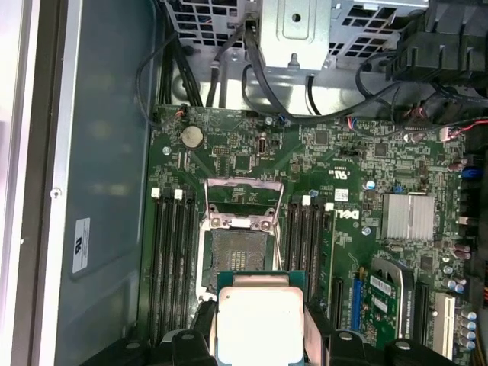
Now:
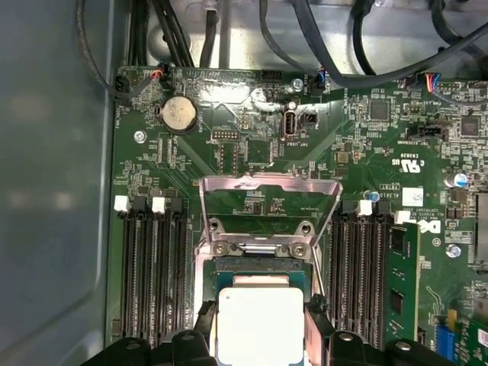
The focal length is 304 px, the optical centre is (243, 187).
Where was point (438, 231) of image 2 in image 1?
[357, 217]
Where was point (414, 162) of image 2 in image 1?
[343, 172]
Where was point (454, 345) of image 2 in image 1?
[361, 289]
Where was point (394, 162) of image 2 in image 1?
[330, 171]
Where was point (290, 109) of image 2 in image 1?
[262, 137]
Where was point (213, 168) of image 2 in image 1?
[213, 172]
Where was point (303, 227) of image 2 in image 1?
[270, 212]
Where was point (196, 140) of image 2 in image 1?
[202, 154]
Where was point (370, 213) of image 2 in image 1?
[309, 203]
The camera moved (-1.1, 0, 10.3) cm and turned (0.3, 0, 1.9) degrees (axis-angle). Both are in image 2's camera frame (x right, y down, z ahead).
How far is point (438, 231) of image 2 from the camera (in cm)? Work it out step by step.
Match in image 1: (357, 217)
Lens distortion: small
Without the rotation = (357, 217) rotated by (-0.3, 0, -1.9) degrees = (358, 215)
Shift in x = 358 - 438 = -80 px
Pixels from centre = 358 - 243 = 115 px
Depth = (focal length * move right - pixels from centre * move ahead) / shift = (304 * (-1.1) - 115 * 10.3) / (-80) = (-334.4 - 1184.5) / (-80) = -1518.9 / (-80) = 19.0 cm
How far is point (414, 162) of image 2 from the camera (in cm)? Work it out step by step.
Match in image 1: (343, 172)
Lens distortion: small
Without the rotation = (343, 172) rotated by (-0.3, 0, -1.9) degrees = (342, 170)
Shift in x = 342 - 414 = -72 px
Pixels from centre = 342 - 243 = 99 px
Depth = (focal length * move right - pixels from centre * move ahead) / shift = (304 * (-1.1) - 99 * 10.3) / (-72) = (-334.4 - 1019.7) / (-72) = -1354.1 / (-72) = 18.8 cm
